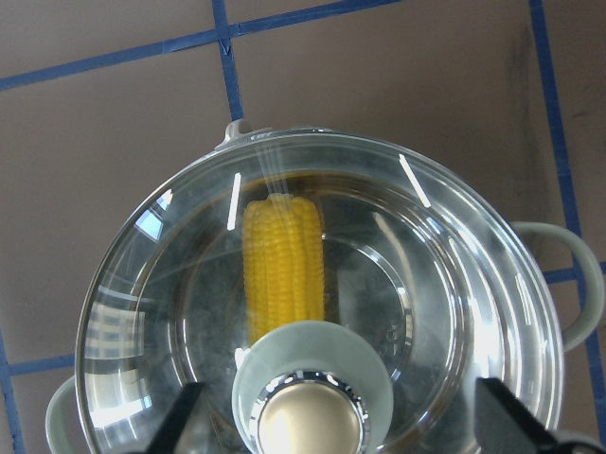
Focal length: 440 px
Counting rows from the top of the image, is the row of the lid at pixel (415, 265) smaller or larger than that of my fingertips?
smaller

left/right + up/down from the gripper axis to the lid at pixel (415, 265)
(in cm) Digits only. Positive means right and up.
[5.7, 2.3]

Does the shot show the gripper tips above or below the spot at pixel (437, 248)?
below

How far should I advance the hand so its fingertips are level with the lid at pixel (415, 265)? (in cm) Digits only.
12.0

